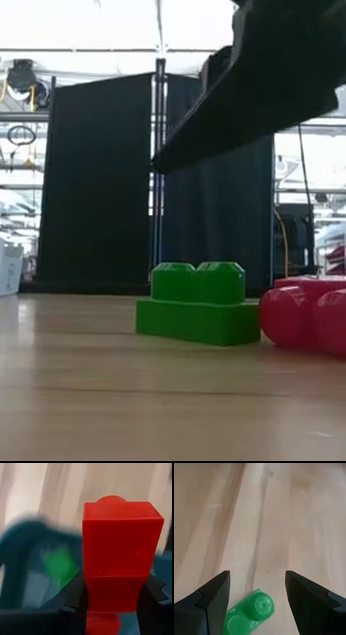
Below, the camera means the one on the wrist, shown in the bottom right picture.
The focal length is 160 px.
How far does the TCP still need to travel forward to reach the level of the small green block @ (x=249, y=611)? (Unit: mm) 24 mm.
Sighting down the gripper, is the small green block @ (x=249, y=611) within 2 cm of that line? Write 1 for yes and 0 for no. 0
